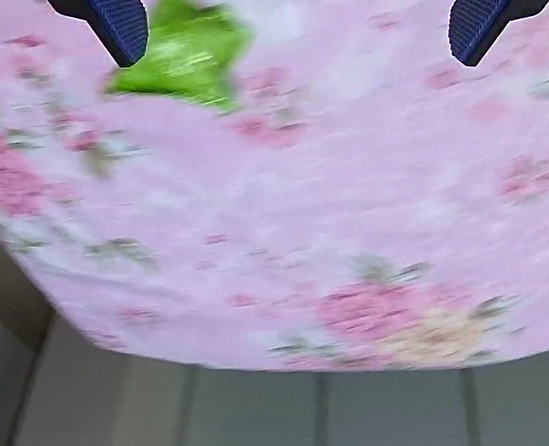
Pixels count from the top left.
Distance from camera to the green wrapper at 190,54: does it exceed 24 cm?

no

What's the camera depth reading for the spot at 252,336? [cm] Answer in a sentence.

It's 39.7 cm away.

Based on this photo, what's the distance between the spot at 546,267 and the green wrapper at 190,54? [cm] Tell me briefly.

Roughly 28.3 cm.

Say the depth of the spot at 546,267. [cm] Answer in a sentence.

It's about 29.0 cm away.

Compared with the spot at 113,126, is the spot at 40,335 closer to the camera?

no

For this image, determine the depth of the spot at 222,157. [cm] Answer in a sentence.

The camera is 25.2 cm from the spot at 222,157.

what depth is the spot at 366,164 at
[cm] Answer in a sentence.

The depth is 24.5 cm.

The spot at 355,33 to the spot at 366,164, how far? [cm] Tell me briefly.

Estimated: 7.9 cm.

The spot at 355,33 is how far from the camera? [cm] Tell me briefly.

About 18.8 cm.

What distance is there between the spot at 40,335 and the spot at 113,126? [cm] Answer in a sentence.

It comes to 244.2 cm.

